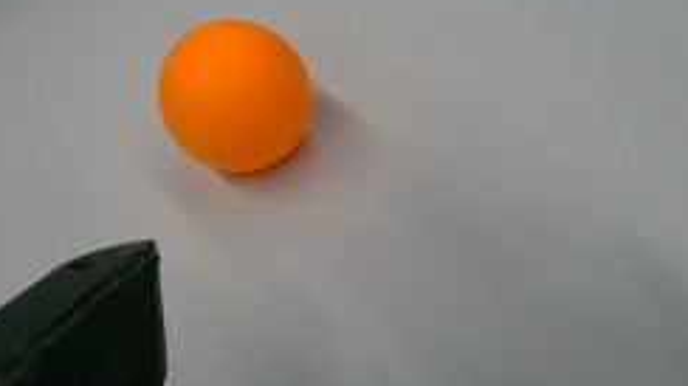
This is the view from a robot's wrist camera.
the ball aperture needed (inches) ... 1.5
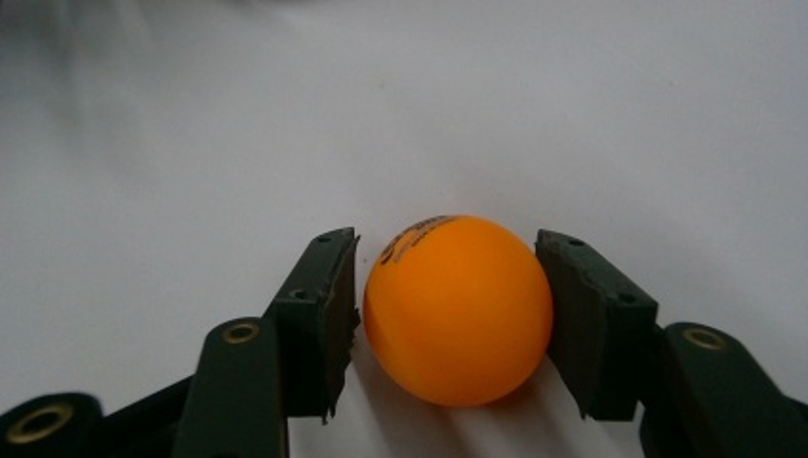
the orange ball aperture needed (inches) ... 1.3
